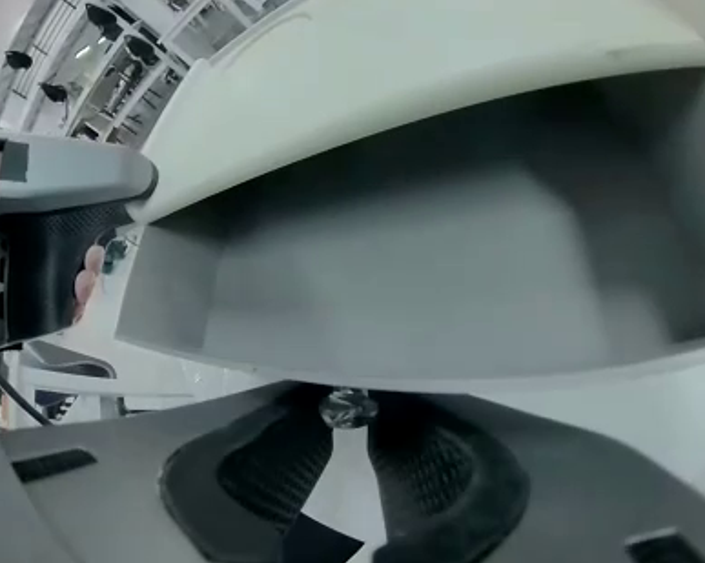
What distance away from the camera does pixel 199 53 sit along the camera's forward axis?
1851 mm

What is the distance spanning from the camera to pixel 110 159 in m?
0.094

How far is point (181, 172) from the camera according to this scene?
0.351 ft

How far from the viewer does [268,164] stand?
0.276 ft

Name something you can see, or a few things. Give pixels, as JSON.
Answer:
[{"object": "drawer", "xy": [494, 234]}]

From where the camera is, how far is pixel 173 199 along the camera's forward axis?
0.347 feet

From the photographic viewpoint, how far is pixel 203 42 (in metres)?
1.871

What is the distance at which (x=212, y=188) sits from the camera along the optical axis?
0.315 feet

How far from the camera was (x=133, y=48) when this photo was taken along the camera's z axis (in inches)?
55.36
